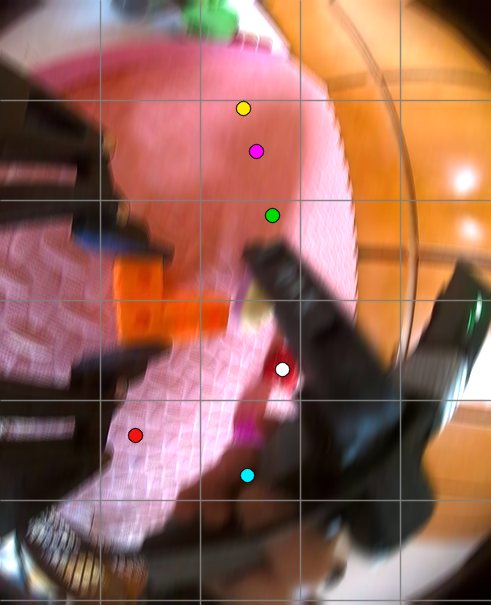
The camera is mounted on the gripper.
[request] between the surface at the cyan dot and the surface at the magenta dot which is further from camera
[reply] the surface at the magenta dot
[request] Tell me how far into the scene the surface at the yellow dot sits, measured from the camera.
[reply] about 157 mm
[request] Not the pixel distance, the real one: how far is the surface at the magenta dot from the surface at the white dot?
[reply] about 202 mm
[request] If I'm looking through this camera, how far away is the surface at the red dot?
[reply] about 128 mm
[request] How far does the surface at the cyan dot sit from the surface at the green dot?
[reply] about 201 mm
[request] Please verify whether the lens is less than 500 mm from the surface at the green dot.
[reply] yes
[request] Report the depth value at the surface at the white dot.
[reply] about 208 mm
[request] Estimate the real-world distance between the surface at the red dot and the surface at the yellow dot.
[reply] about 276 mm
